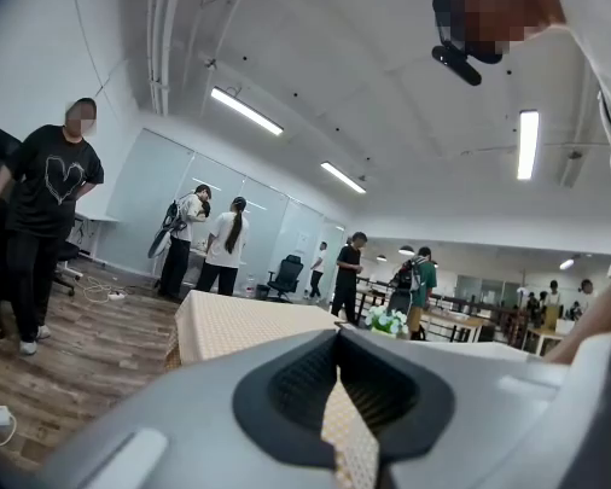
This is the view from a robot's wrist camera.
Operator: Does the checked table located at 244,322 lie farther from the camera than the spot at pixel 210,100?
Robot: No.
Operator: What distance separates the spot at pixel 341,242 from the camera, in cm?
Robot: Roughly 507.7 cm from the viewpoint.
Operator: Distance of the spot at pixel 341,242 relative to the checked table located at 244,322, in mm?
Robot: Approximately 4542 mm.
